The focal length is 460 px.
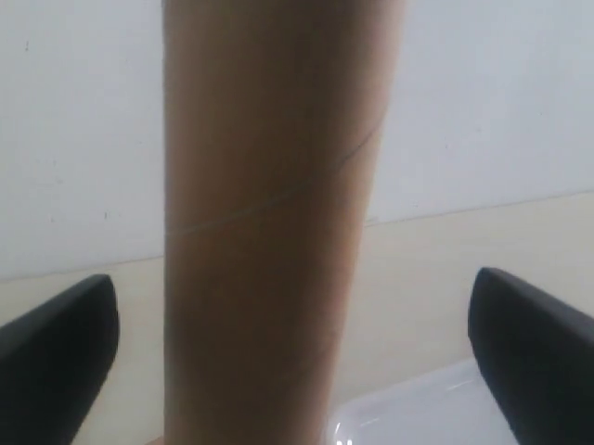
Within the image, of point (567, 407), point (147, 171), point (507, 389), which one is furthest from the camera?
point (147, 171)

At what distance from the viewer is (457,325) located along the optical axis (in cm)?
11.8

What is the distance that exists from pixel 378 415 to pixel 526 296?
196mm

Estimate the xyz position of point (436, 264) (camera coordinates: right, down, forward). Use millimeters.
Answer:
(138, 61, 447)

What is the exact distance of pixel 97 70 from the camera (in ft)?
1.041

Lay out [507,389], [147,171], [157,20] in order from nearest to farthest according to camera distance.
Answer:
[507,389]
[157,20]
[147,171]

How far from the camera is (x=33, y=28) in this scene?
0.959 feet

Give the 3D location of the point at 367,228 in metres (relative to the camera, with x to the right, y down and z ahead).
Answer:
(0.079, 0.029, 0.502)

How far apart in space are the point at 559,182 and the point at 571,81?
152mm

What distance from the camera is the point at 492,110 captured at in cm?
51.6

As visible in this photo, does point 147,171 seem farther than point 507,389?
Yes

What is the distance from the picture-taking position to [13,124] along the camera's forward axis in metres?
0.308

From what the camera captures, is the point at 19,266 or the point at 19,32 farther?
the point at 19,266

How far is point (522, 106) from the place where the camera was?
0.534 metres

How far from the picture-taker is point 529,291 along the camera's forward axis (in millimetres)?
105

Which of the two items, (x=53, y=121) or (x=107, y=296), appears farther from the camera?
(x=53, y=121)

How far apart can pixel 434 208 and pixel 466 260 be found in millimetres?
103

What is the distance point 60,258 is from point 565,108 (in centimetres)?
58.2

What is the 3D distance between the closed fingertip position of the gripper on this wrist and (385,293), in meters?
0.287

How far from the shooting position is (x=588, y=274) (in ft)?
1.509

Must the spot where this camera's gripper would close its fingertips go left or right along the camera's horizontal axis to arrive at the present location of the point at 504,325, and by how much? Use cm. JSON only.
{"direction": "right", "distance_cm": 4.2}

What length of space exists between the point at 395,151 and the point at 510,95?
154 millimetres

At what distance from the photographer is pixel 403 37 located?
0.418 m

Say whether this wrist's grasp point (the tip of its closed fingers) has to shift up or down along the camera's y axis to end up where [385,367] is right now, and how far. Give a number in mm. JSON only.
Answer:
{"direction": "down", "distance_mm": 80}

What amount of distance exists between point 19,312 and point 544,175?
2.019 feet

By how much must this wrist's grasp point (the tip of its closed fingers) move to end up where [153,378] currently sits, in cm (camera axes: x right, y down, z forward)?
(-8.8, 7.6, 16.1)

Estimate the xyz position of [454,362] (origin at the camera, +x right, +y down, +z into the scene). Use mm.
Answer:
(111, 112, 321)
